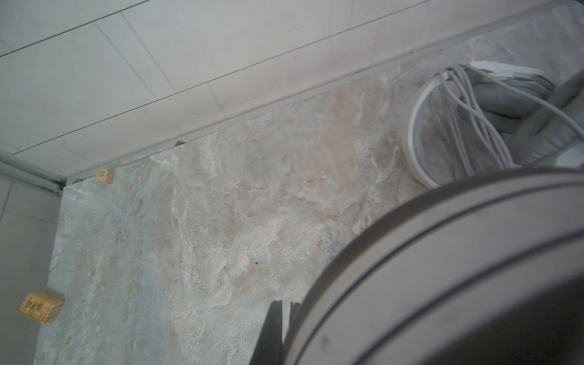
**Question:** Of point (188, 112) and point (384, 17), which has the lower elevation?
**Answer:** Point (188, 112)

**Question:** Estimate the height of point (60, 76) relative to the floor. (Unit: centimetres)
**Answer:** 15.3 cm

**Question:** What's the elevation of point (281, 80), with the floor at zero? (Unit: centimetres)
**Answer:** 2.1 cm

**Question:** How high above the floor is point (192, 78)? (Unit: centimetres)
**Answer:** 8.4 cm

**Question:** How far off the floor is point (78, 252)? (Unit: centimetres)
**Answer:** 0.0 cm

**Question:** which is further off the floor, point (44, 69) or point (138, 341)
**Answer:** Point (44, 69)

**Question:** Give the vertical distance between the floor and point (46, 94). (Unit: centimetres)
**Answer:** 13.8 cm

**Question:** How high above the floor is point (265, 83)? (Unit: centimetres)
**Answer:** 2.9 cm

